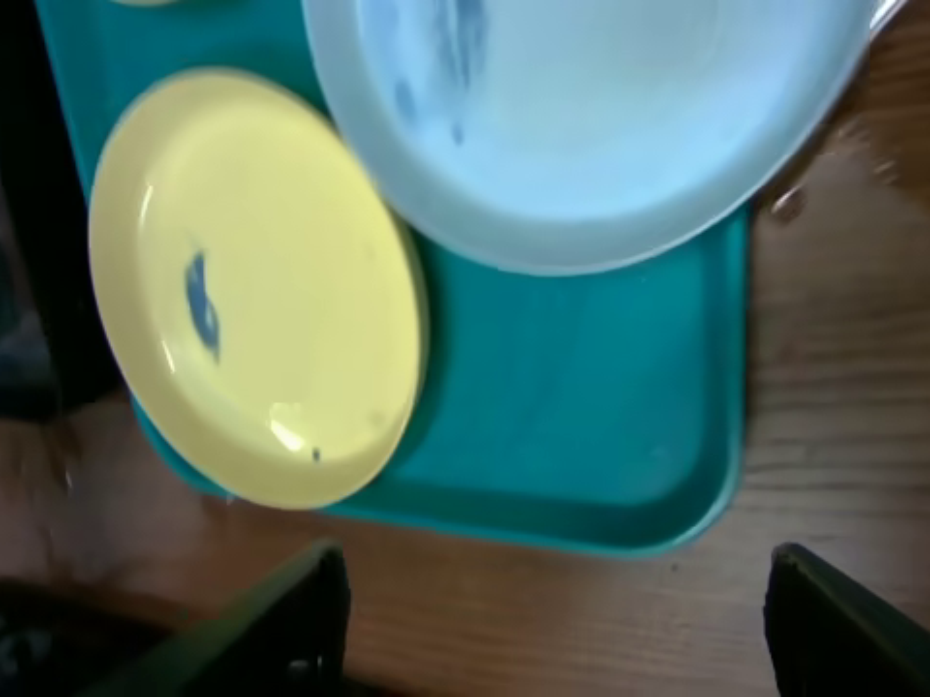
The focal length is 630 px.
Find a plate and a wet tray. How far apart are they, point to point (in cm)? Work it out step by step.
Plate: at (256, 270), depth ≈ 28.4 cm
Wet tray: at (570, 452), depth ≈ 24.6 cm
Difference in the image plane ≈ 16.0 cm
Depth difference = 28.4 − 24.6 = 3.8 cm
Total distance = √(difference in the image plane² + depth difference²) = √(16.0² + 3.8²) = 16.4 cm
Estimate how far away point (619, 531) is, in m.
0.24
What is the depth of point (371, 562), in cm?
30.6
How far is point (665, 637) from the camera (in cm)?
25.1
